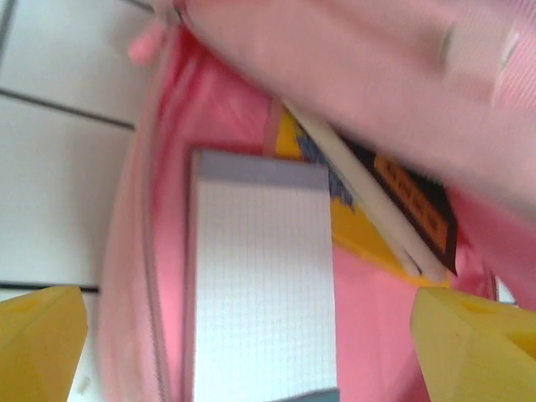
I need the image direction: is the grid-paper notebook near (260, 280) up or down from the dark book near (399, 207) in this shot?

down

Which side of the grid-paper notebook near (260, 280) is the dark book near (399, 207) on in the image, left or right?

right

